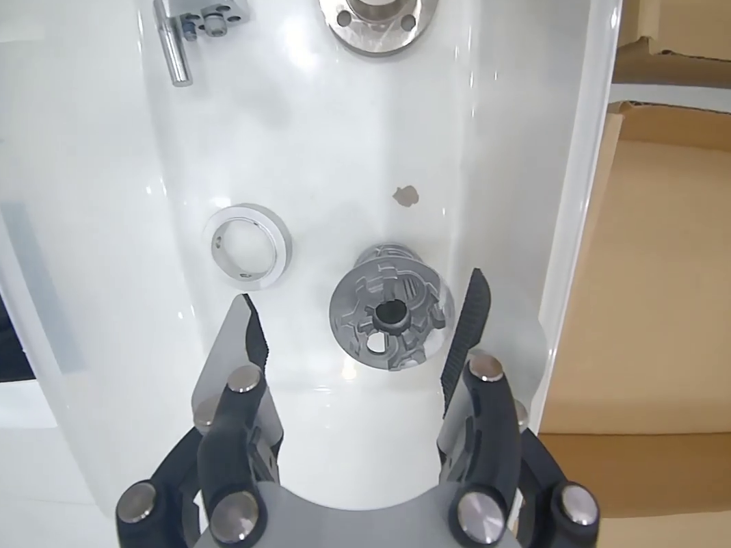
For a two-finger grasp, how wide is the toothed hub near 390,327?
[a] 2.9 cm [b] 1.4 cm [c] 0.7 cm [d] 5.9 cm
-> [d] 5.9 cm
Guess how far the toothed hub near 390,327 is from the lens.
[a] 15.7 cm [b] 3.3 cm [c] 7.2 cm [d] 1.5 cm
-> [a] 15.7 cm
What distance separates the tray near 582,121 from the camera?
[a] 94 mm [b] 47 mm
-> [a] 94 mm
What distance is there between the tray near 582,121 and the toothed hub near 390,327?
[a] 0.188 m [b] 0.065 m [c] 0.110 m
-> [c] 0.110 m
